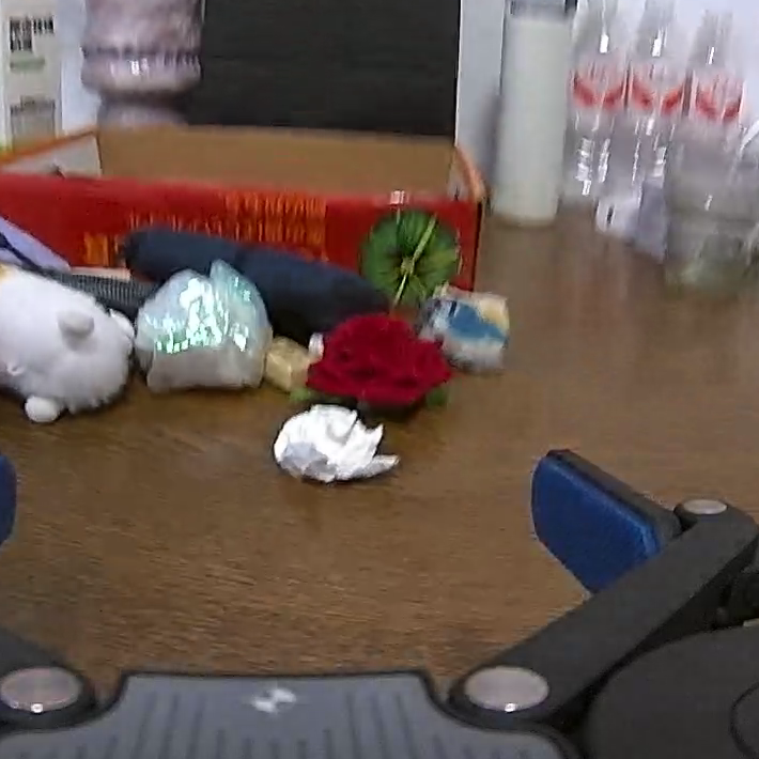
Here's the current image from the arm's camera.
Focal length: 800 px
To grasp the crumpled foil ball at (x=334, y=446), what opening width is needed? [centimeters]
Something like 4.1 cm.

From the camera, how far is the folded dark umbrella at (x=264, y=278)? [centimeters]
Maybe 39.6 cm.

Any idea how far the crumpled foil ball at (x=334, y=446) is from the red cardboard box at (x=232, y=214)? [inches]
Around 8.2 in, point to point.

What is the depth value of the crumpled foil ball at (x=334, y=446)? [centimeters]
I'd say 28.6 cm.

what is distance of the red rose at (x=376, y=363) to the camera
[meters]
The depth is 0.333 m.

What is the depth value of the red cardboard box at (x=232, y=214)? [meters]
Around 0.465 m.

